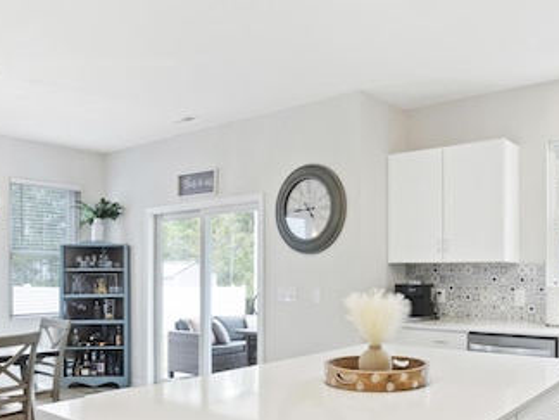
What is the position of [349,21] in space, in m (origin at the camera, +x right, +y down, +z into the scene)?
(0.41, -1.05, 3.27)

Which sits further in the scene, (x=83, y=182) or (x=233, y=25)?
(x=83, y=182)

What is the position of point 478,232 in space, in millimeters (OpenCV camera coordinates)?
(1489, 169, 4055)

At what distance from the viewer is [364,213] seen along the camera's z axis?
4.35 metres

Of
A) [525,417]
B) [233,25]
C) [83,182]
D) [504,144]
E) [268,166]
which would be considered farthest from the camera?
[83,182]

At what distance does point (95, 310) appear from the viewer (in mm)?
6445

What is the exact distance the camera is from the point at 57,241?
21.5 feet

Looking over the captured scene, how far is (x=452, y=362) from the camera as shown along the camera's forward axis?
2313mm

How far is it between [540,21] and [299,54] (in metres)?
1.47

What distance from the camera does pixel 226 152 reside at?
5504 millimetres

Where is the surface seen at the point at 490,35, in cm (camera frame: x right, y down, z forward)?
(128, -104, 338)

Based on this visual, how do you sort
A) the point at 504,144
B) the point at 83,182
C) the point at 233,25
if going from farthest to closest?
the point at 83,182
the point at 504,144
the point at 233,25

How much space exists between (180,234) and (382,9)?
3.60m

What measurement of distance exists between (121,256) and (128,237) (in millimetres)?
238

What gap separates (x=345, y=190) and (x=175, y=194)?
89.5 inches

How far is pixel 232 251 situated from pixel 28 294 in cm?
240

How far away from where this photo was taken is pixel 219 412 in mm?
1579

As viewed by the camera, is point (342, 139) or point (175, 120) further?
point (175, 120)

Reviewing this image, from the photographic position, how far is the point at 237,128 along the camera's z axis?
541 cm

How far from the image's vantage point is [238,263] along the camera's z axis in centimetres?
536

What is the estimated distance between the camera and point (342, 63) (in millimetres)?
3881

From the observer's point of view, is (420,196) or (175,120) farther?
(175,120)

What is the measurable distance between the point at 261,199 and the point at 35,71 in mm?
1963
